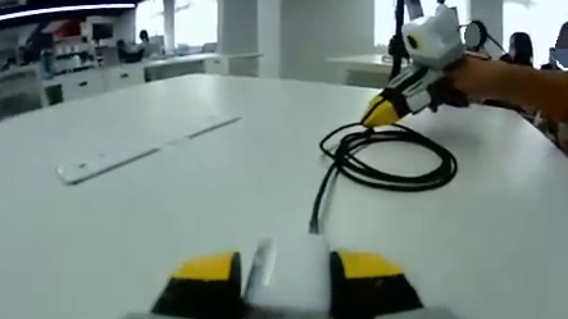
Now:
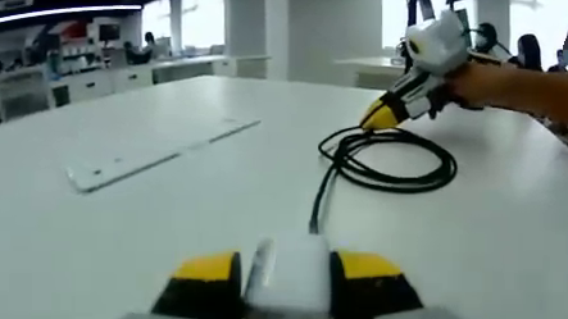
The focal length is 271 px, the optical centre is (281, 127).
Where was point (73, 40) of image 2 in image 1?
[67, 39]
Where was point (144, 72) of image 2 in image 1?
[136, 70]
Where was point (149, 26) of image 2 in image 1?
[143, 24]
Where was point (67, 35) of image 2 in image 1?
[60, 34]
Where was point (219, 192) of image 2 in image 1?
[193, 184]
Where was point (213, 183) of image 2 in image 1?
[188, 176]
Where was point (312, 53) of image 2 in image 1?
[304, 51]
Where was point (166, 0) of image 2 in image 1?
out of view
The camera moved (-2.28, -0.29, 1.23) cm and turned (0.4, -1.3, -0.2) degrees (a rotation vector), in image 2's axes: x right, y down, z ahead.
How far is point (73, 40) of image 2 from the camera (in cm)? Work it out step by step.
Match in image 1: (67, 39)
Lens distortion: too large to triangulate
Estimated depth ≈ 464.9 cm
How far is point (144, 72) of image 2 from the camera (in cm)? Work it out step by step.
Match in image 1: (136, 70)
Lens distortion: too large to triangulate
Estimated depth ≈ 218.7 cm
